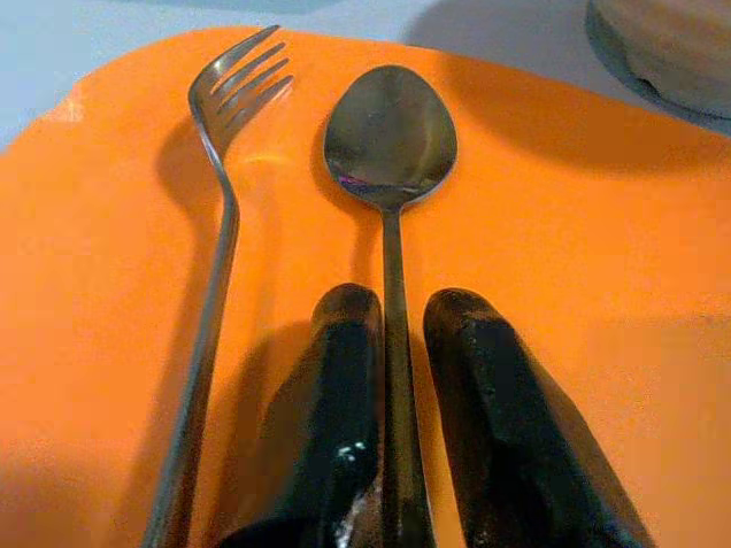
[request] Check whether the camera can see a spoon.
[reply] Yes
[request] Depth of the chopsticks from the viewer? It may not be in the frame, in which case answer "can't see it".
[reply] can't see it
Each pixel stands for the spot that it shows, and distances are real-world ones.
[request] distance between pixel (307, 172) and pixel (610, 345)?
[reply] Roughly 9.2 centimetres
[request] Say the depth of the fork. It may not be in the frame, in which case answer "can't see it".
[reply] Roughly 12.6 centimetres
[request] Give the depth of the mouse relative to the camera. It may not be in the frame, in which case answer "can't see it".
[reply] can't see it
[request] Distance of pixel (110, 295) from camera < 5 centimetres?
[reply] No
